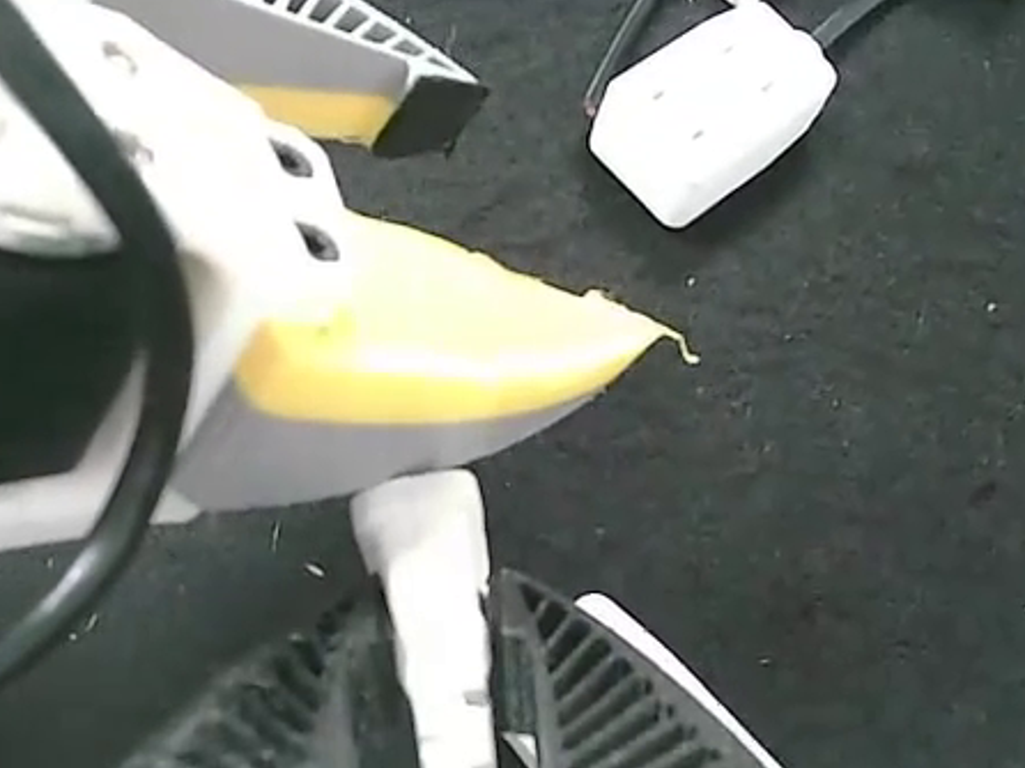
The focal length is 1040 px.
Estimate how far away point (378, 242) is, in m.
0.106
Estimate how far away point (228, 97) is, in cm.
9.8
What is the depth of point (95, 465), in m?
0.101
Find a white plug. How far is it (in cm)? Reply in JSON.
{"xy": [702, 116], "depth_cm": 21.3}
